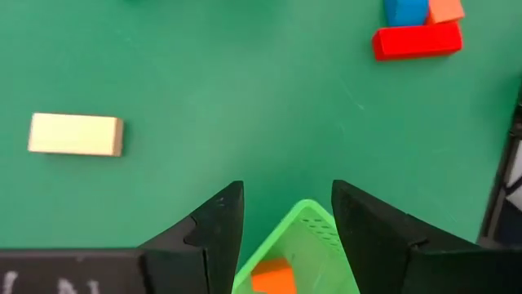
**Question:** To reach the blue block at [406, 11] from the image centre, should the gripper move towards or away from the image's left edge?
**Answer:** away from

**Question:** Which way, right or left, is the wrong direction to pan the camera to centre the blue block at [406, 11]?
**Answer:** left

